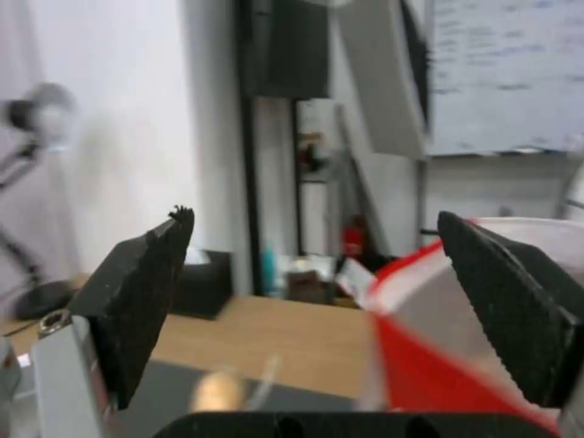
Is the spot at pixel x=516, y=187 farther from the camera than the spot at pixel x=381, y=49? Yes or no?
Yes
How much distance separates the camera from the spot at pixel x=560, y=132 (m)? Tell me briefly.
The camera is separated from the spot at pixel x=560, y=132 by 2.20 metres.
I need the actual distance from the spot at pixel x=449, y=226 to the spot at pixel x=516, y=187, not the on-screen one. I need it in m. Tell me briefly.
The spot at pixel x=449, y=226 and the spot at pixel x=516, y=187 are 3.01 metres apart.
